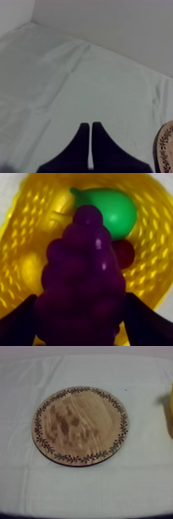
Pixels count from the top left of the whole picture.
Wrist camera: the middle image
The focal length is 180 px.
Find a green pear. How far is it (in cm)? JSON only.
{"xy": [115, 207], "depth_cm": 18.1}
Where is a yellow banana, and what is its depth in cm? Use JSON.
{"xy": [57, 211], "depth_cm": 22.2}
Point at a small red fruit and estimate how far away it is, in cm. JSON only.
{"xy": [126, 252], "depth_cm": 21.7}
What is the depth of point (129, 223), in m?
0.189
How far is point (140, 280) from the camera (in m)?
0.224
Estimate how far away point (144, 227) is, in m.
0.222
